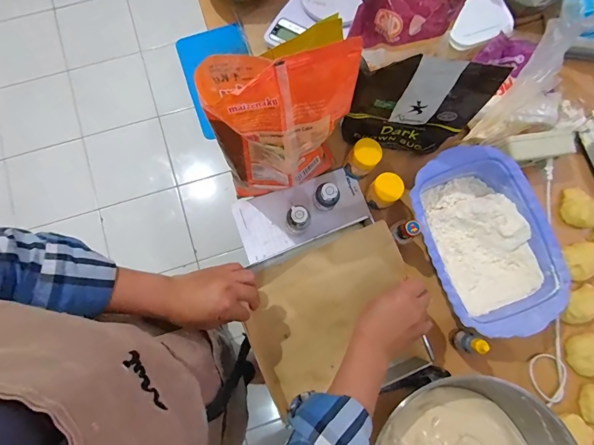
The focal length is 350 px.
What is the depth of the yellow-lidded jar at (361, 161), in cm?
54.7
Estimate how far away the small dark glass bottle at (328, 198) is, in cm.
52.6
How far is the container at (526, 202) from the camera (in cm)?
52.1
